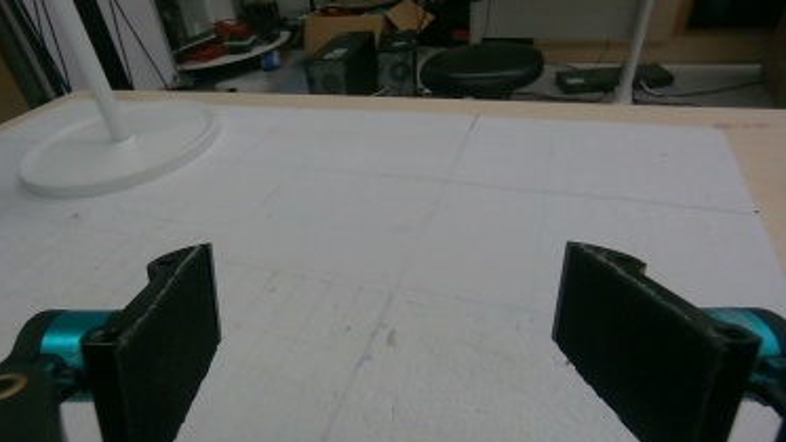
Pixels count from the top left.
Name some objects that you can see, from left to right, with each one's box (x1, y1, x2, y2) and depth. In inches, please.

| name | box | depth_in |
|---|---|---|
| white round stand | [19, 101, 219, 198] | 18.3 |
| cardboard box | [303, 13, 386, 55] | 102.5 |
| black computer tower | [306, 32, 379, 95] | 66.2 |
| black round stool | [419, 42, 544, 99] | 45.0 |

